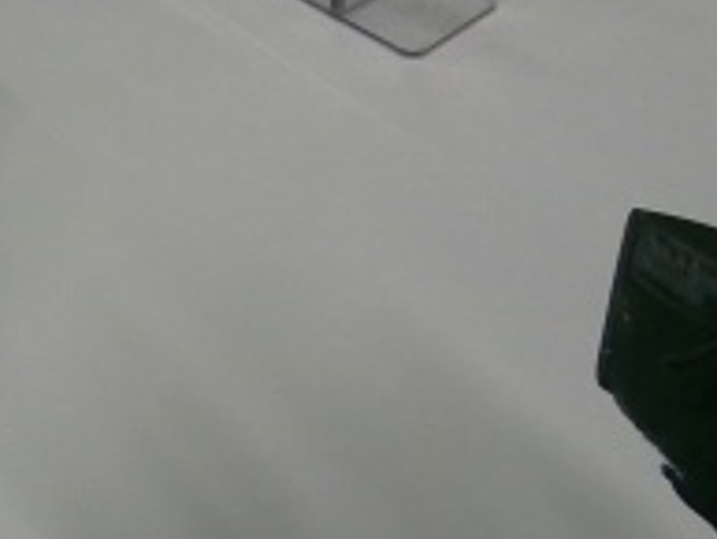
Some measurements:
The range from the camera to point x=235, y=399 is 9.1 in.
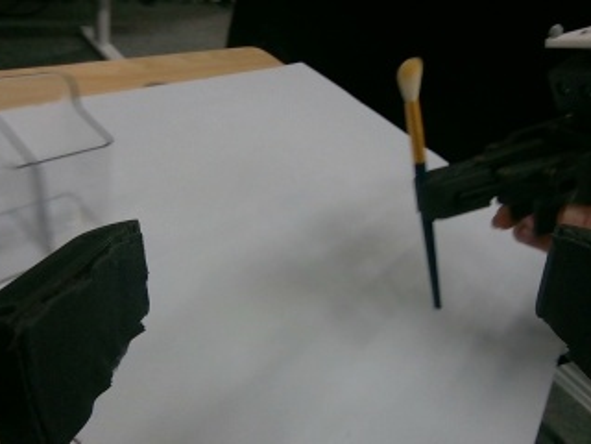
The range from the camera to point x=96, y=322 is 2.8 in.
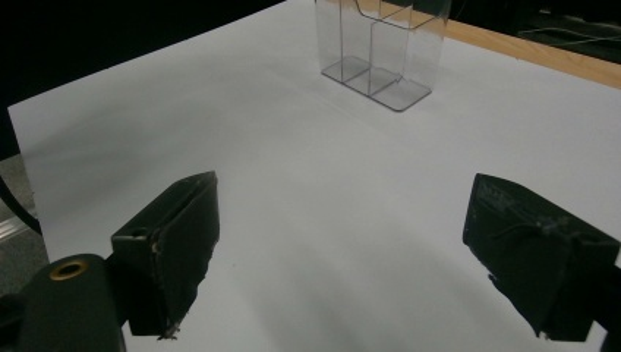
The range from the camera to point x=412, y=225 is 9.2 in.
